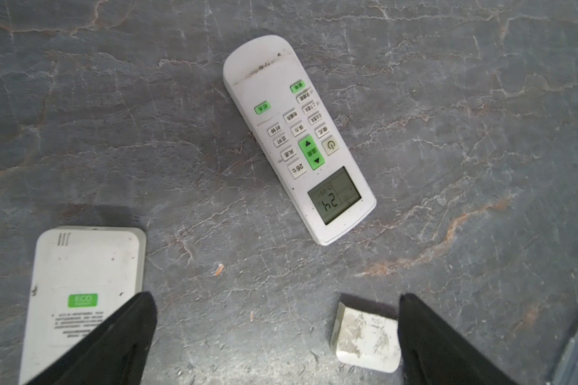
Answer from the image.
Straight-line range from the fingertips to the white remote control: 12.0 centimetres.
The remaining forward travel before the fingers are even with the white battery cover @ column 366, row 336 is 4.9 centimetres.
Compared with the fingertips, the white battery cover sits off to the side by 7.0 centimetres right.
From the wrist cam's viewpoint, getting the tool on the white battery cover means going down.
